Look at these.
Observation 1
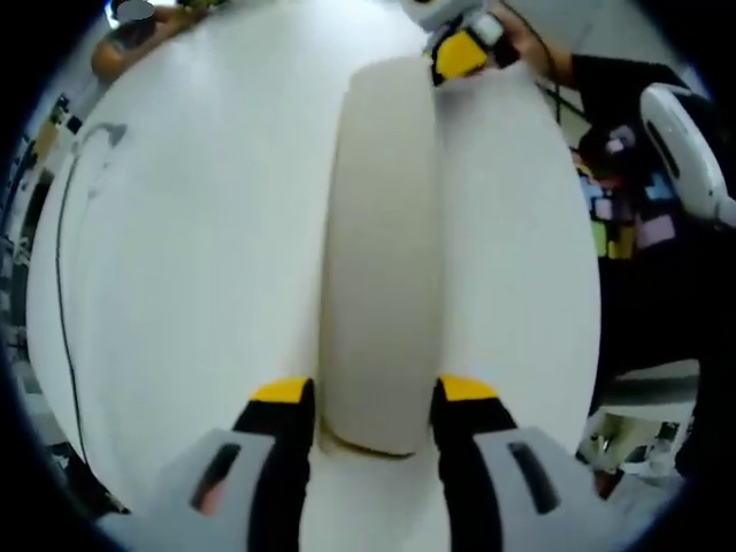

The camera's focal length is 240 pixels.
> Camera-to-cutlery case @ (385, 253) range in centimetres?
~9.3 centimetres
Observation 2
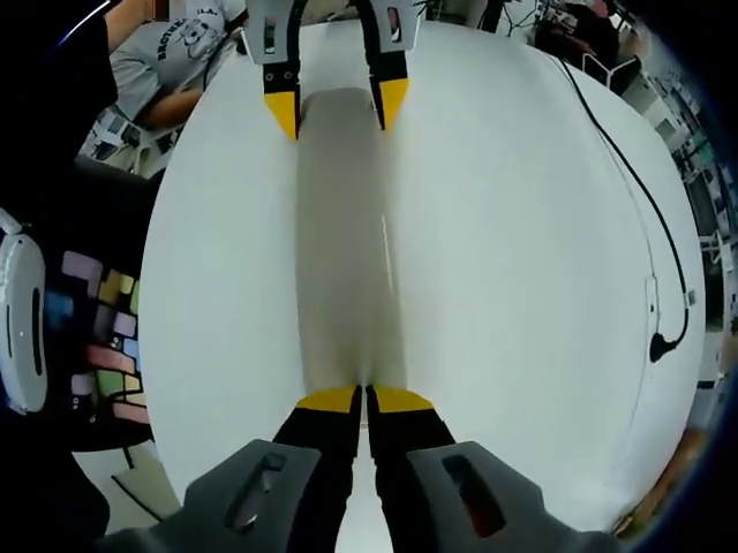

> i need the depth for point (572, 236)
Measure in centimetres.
~15.2 centimetres
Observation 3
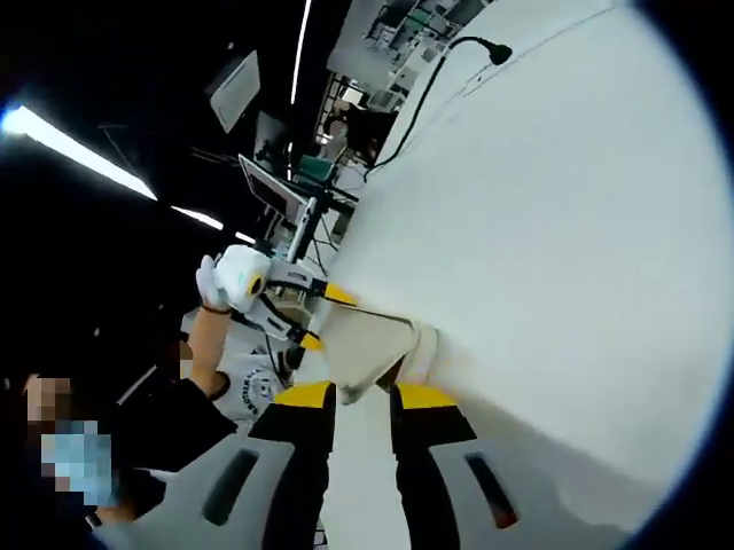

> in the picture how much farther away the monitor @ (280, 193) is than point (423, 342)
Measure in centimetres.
~49.0 centimetres
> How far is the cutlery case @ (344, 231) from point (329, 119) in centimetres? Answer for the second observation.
~9.5 centimetres
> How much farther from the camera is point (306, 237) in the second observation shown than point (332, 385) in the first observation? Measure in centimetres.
4.5 centimetres
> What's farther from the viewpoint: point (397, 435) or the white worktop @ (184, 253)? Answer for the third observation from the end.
The white worktop @ (184, 253)
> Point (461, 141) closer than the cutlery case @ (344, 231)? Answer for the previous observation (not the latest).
No
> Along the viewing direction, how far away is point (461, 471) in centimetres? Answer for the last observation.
~4.4 centimetres
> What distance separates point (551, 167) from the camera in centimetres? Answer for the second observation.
~16.4 centimetres
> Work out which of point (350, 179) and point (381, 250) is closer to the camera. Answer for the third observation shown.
Point (381, 250)
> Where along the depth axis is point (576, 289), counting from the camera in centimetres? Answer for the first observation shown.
~14.6 centimetres
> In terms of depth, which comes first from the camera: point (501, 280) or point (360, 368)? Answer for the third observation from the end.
Point (360, 368)
